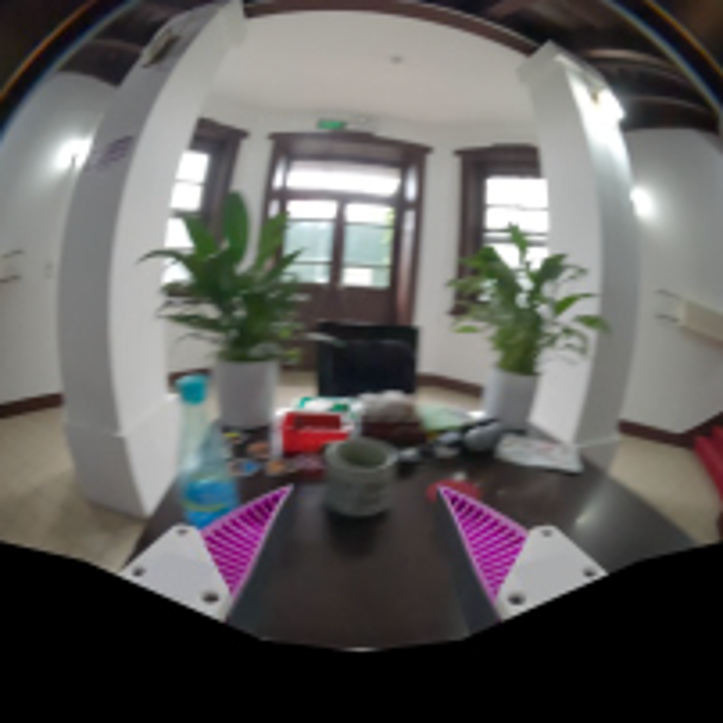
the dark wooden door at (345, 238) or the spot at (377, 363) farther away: dark wooden door at (345, 238)
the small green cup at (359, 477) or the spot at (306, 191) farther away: spot at (306, 191)
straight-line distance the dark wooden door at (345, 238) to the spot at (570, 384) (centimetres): 288.2
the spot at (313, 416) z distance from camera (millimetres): 554
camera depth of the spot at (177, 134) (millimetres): 924
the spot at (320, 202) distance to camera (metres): 3.271
